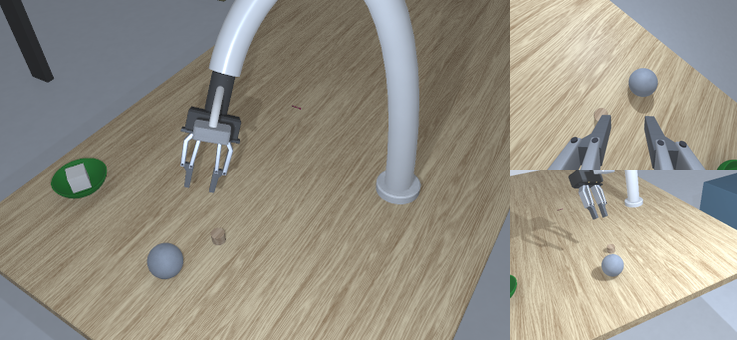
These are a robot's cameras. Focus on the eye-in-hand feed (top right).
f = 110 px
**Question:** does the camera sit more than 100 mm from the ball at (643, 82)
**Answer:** Yes

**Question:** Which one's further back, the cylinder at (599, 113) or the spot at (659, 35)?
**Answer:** The spot at (659, 35)

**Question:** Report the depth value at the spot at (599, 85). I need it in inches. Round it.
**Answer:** 10 in

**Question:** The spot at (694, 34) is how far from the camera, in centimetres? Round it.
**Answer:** 165 cm

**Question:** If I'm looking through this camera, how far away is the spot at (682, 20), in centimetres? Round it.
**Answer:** 165 cm

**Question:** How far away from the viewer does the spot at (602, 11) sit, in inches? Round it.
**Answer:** 12 in

